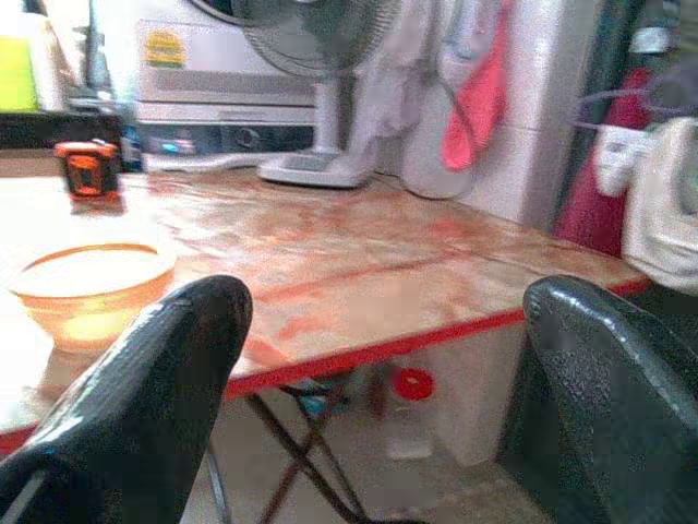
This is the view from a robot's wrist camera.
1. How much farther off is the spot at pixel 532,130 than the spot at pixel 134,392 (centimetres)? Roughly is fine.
69
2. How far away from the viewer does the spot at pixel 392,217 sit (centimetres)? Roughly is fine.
72
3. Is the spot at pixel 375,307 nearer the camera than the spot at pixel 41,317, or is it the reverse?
spot at pixel 41,317
